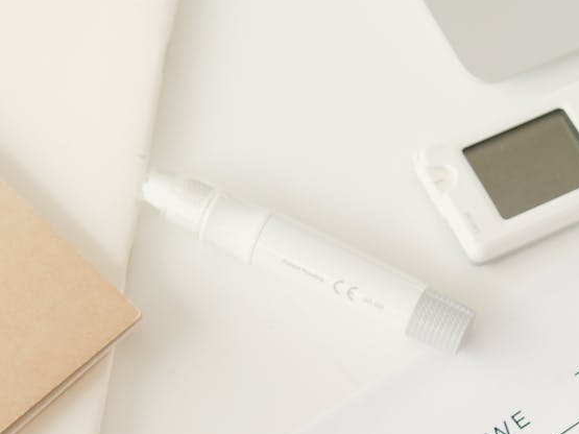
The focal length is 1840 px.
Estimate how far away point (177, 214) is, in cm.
54.5
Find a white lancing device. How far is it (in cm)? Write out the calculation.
Pixel: (308, 260)
Edge pixels: (146, 182), (463, 332)
Span in the image = sqrt((463 - 146)**2 + (332 - 182)**2) = 351 px
Physical span ~ 10.4 cm
Distance from the camera = focal length * physical span / span in the image = 1840 * 10.4 / 351 = 54.5 cm
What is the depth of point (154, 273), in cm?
55.0
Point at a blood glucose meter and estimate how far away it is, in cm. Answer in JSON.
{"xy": [572, 158], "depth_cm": 56.3}
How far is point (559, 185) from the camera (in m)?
0.559
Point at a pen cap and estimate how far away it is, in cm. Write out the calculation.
Pixel: (208, 212)
Edge pixels: (145, 182), (258, 237)
Span in the image = sqrt((258 - 145)**2 + (237 - 182)**2) = 126 px
Physical span ~ 3.7 cm
Distance from the camera = focal length * physical span / span in the image = 1840 * 3.7 / 126 = 54.0 cm
